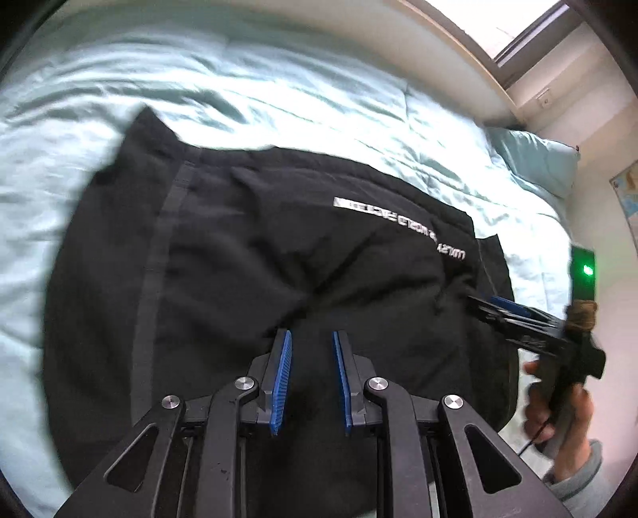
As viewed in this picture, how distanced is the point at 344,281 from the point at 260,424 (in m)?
0.109

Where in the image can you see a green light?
(586, 271)

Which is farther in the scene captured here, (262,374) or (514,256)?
(514,256)

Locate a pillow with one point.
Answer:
[538, 159]

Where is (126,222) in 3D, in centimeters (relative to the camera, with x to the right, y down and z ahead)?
(-12.2, -3.2, 12.2)

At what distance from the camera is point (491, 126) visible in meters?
0.574

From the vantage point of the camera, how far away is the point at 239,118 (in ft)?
0.826

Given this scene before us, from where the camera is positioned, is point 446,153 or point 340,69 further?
point 446,153

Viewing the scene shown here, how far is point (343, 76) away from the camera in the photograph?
1.157 ft

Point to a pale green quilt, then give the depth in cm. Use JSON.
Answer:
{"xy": [278, 99], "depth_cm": 28.5}

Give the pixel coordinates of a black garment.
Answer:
[247, 279]

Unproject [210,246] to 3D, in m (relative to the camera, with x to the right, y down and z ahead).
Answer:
(-0.063, -0.015, 0.138)

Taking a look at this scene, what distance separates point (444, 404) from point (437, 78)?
752 mm

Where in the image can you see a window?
(518, 31)

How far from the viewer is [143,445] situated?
1.80 inches

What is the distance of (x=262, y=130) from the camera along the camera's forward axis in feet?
0.857

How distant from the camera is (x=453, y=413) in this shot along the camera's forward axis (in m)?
0.059

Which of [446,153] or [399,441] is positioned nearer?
[399,441]

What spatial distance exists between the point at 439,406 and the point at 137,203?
19.5cm

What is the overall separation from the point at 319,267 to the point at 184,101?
27.8 centimetres

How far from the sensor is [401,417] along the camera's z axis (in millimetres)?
61

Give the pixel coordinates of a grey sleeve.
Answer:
(577,481)

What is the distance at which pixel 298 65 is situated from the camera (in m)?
0.317
